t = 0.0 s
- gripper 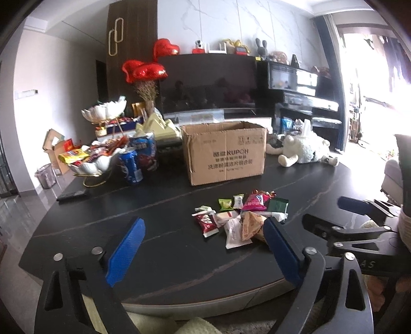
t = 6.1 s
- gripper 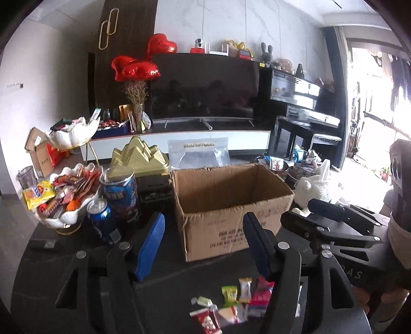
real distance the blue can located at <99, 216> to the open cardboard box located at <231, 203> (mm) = 346
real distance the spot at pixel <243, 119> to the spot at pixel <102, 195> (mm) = 1711
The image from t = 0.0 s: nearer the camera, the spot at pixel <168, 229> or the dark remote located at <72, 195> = spot at pixel <168, 229>
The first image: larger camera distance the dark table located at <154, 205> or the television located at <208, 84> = television
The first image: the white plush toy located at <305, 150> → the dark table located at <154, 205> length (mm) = 566
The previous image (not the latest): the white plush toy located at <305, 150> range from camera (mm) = 516
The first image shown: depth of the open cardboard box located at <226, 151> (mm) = 417
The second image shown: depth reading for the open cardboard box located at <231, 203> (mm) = 443
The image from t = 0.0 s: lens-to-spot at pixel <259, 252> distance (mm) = 253
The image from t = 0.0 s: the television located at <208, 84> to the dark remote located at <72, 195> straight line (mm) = 1713
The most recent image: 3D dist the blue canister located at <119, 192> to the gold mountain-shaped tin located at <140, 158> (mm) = 149
